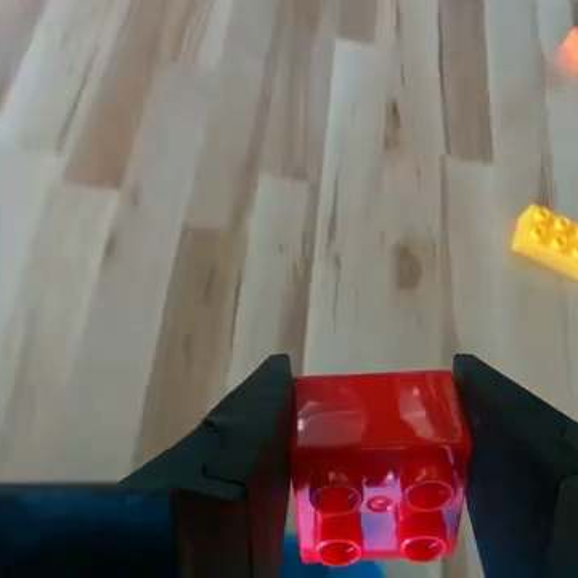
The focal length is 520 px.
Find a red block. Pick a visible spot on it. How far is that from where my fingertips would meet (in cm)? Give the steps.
Where the fingertips would meet: at (374, 385), depth ~ 11.0 cm
Red block: at (381, 448), depth ~ 8.7 cm
Forward = object depth - fingertip depth = 8.7 - 11.0 = -2.3 cm
Right of the fingertips ~ -0.1 cm
Down from the fingertips ~ 0.7 cm
Distance = sqrt(forward**2 + right**2 + down**2) = sqrt((-2.3)**2 + (-0.1)**2 + 0.7**2) = 2.4 cm
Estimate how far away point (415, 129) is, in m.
0.395
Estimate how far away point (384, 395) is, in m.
0.095
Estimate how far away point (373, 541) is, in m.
0.096
